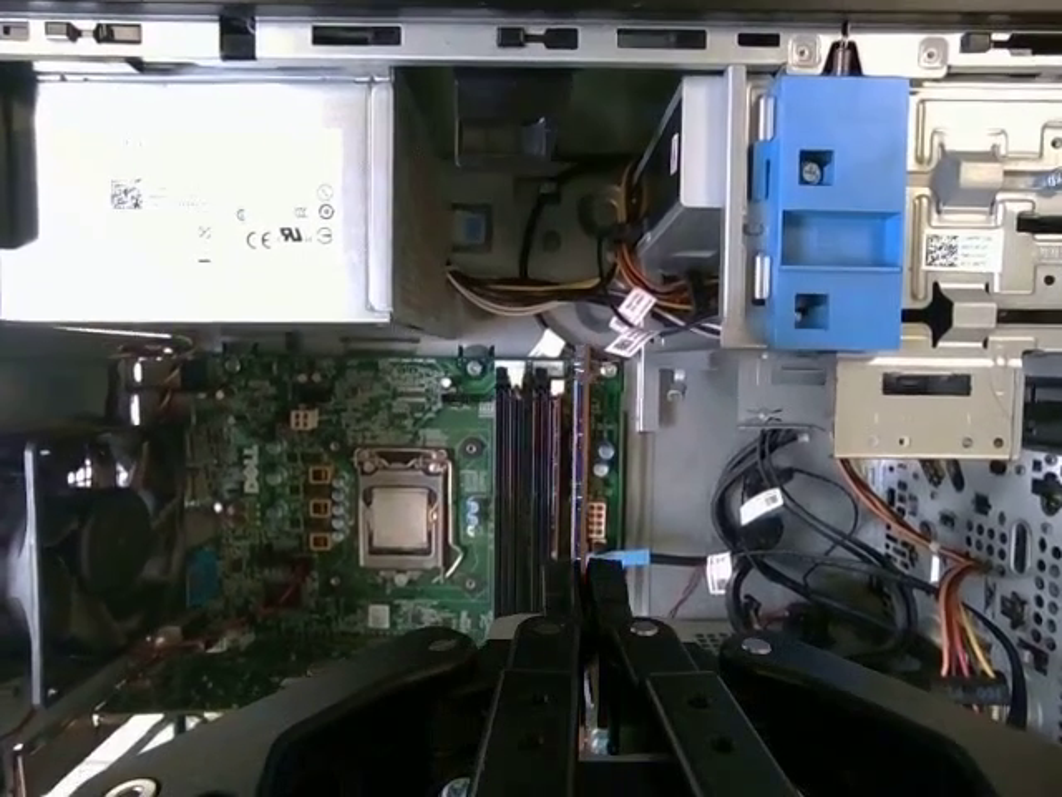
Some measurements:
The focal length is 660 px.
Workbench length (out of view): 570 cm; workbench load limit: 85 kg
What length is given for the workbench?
570 cm
What is the direct line distance between the blue drive bracket at x=825, y=206 and the processor socket at x=400, y=520? Tell me briefly.
Best guess: 25.6 centimetres.
Actual length of the blue drive bracket at x=825, y=206, please. Tell me briefly.
around 8.2 centimetres
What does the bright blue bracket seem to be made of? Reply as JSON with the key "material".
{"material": "plastic"}
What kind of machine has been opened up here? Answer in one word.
Computer
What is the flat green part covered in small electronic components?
a computer motherboard
width of the blue drive bracket at x=825, y=206? Tell me briefly.
Maybe 4.5 centimetres.
